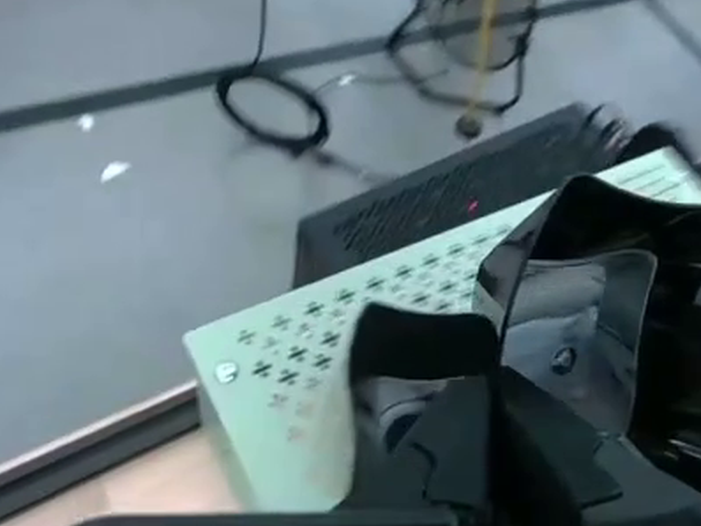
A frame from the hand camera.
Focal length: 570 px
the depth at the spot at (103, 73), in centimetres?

That's 163.7 centimetres.

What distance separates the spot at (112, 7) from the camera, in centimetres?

Somewhere near 177.2 centimetres.

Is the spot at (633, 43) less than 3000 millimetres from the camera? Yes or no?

yes

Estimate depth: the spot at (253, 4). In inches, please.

73.2 inches or so.

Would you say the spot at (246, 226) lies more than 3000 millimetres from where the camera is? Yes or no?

no

